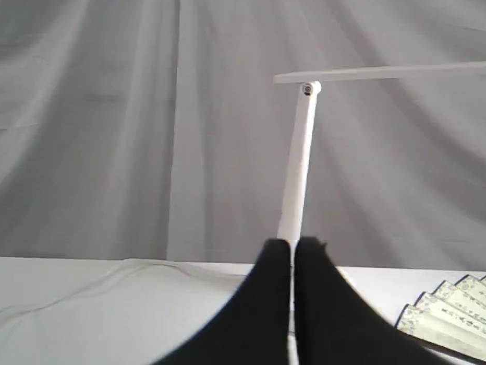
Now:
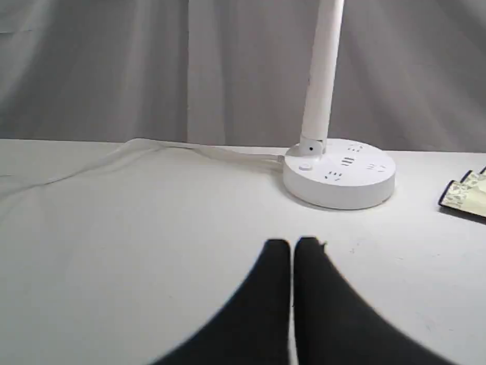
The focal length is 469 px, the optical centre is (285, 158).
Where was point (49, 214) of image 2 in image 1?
[43, 342]
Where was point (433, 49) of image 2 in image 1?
[399, 148]
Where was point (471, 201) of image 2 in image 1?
[422, 326]
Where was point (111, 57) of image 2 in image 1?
[99, 153]
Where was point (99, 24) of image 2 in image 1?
[90, 123]
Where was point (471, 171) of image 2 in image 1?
[424, 292]
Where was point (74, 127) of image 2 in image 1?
[58, 218]
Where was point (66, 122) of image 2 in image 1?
[51, 214]
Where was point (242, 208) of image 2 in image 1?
hidden
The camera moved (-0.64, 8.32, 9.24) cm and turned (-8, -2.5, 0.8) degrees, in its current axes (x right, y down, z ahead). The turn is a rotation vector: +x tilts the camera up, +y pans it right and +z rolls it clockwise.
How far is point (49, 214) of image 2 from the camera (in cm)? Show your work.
In image 1: (43, 342)
Lens distortion: small
Without the rotation = (43, 342) rotated by (8, 2.5, -0.8) degrees = (80, 270)
Disparity in y = 270 - 214 = 56 px
Pixels from centre = 270 - 158 = 112 px
Depth = (focal length * move down - pixels from centre * move ahead) / disparity = (469 * 8.32 - 112 * 9.24) / 56 = (3902.08 - 1034.88) / 56 = 2867.2 / 56 = 51.2 cm
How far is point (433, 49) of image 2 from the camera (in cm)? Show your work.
In image 1: (399, 148)
Lens distortion: small
Without the rotation = (399, 148) rotated by (8, 2.5, -0.8) degrees = (422, 80)
Disparity in y = 80 - 49 = 31 px
Pixels from centre = 80 - 158 = -78 px
Depth = (focal length * move down - pixels from centre * move ahead) / disparity = (469 * 8.32 - (-78) * 9.24) / 31 = (3902.08 - (-720.72)) / 31 = 4622.8 / 31 = 149.1 cm
